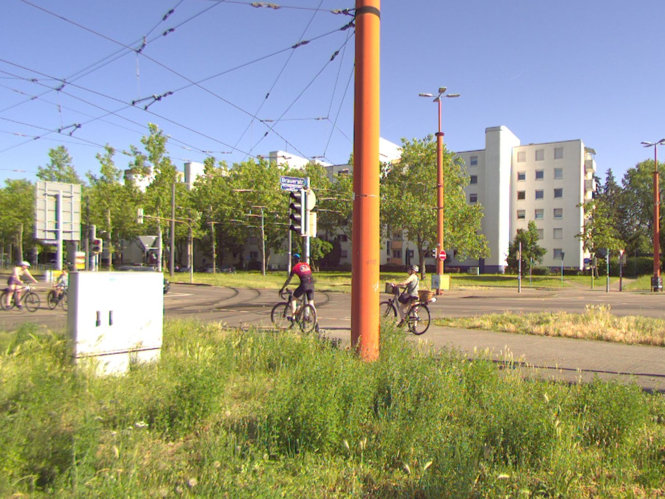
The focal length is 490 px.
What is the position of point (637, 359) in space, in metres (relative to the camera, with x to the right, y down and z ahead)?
(5.03, 1.74, 7.58)

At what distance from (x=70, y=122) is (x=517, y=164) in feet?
218

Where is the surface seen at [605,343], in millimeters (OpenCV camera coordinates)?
(5441, 1802, 9245)

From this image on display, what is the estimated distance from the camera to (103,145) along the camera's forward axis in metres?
54.2

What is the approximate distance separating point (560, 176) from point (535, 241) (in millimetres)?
15976

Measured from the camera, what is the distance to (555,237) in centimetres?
6731

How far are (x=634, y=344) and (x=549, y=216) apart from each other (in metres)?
64.5

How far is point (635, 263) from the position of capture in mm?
60271

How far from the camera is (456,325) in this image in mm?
12227

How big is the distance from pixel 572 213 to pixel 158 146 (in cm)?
5294

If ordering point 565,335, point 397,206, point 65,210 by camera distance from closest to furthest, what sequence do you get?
point 565,335
point 65,210
point 397,206

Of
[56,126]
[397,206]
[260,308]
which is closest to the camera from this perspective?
[56,126]

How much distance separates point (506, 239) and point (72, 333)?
57732 mm

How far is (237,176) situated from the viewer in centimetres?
6449

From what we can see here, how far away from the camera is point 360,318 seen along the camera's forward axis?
7.55 metres

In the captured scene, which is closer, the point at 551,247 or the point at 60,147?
the point at 60,147

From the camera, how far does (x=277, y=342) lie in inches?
308

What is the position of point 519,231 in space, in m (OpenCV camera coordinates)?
(22.88, -2.08, 58.15)

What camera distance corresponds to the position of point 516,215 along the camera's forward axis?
70637 millimetres

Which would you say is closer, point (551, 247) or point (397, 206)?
point (397, 206)

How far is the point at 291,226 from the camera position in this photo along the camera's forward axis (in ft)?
42.2

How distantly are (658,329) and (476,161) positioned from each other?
6804 centimetres

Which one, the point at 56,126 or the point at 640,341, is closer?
the point at 640,341
